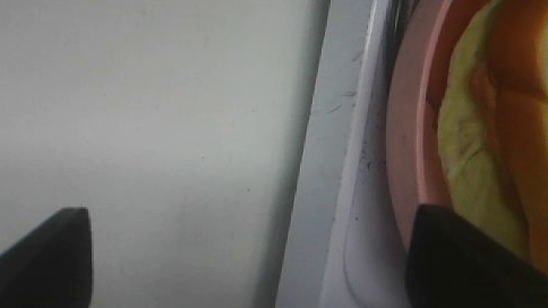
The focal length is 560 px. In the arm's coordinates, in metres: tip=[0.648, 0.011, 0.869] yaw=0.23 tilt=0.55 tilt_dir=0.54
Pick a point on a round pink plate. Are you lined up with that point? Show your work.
Round pink plate: at (408, 111)
Going straight down, the gripper lands at: (90, 125)
Error right in the image ≈ 0.095 m
Error up in the image ≈ 0.011 m
Image right, in the arm's axes = (cos(yaw), sin(yaw)) = (cos(0.23), sin(0.23)) = (0.974, 0.228)
Image up, in the arm's axes = (-sin(yaw), cos(yaw)) = (-0.228, 0.974)
Move = error right · image right + error up · image up = 0.095 · (0.974, 0.228) + 0.011 · (-0.228, 0.974) = (0.090, 0.032) m
Goal = tip + move = (0.648, 0.011) + (0.090, 0.032) = (0.738, 0.043) m
Length of the move = √(0.090² + 0.032²) = 0.096 m
Lined up (within 0.02 m)? 0.096 ≥ 0.02, so no
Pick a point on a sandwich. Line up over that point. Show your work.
Sandwich: at (534, 111)
Going straight down, the gripper lands at: (90, 125)
Error right in the image ≈ 0.140 m
Error up in the image ≈ 0.010 m
Image right, in the arm's axes = (cos(yaw), sin(yaw)) = (cos(0.23), sin(0.23)) = (0.974, 0.228)
Image up, in the arm's axes = (-sin(yaw), cos(yaw)) = (-0.228, 0.974)
Move = error right · image right + error up · image up = 0.140 · (0.974, 0.228) + 0.010 · (-0.228, 0.974) = (0.134, 0.042) m
Goal = tip + move = (0.648, 0.011) + (0.134, 0.042) = (0.782, 0.053) m
Length of the move = √(0.134² + 0.042²) = 0.140 m
Lined up before moving (within 0.02 m)? 0.140 ≥ 0.02, so no
